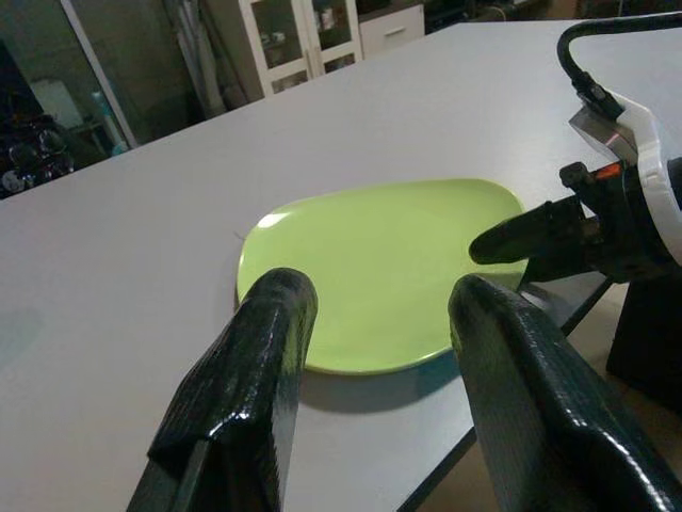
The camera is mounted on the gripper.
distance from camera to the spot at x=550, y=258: 246 mm
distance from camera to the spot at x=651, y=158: 189 mm
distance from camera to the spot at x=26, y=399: 276 mm
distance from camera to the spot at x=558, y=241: 231 mm
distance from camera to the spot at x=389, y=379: 230 mm
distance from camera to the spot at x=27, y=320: 352 mm
